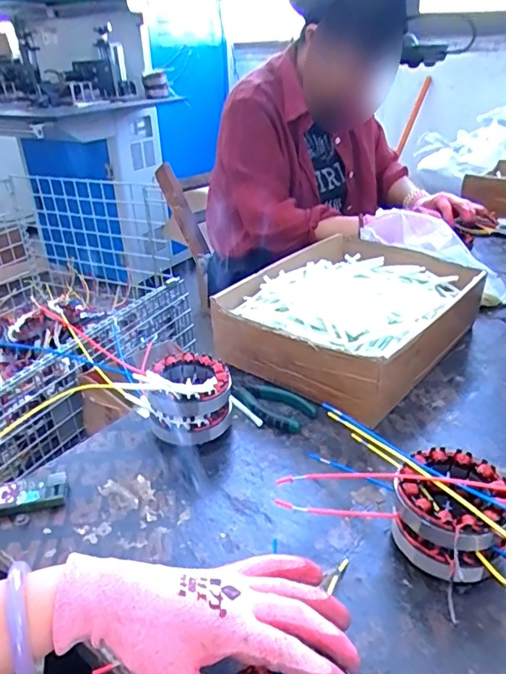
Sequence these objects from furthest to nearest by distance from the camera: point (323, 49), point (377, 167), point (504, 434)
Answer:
point (377, 167) > point (323, 49) > point (504, 434)

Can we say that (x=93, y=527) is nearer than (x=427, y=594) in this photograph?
No

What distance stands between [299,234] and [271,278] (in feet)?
1.04

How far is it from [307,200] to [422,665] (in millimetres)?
841

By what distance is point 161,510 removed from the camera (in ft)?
1.55

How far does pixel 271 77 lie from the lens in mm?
980

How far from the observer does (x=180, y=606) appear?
0.999ft

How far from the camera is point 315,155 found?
1.09 meters

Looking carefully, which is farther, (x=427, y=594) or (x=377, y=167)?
(x=377, y=167)

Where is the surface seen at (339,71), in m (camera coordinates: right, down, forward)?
(0.169, -0.518, 1.016)

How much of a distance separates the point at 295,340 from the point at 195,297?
0.93 m

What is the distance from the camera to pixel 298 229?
0.98m

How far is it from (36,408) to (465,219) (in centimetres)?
95.2

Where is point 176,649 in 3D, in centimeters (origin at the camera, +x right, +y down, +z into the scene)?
(-4.4, 17.8, 29.8)

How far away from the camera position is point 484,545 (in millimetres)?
380

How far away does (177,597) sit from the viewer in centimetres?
30.9

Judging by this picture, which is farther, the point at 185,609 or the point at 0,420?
the point at 0,420

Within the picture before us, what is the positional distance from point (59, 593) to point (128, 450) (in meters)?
0.26

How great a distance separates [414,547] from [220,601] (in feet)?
0.57

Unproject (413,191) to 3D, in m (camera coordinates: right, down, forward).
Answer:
(0.360, -0.326, 1.170)

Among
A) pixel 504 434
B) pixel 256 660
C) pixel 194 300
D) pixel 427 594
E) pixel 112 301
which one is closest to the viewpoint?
pixel 256 660

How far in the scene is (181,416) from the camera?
1.694ft

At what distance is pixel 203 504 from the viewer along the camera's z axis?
479 millimetres
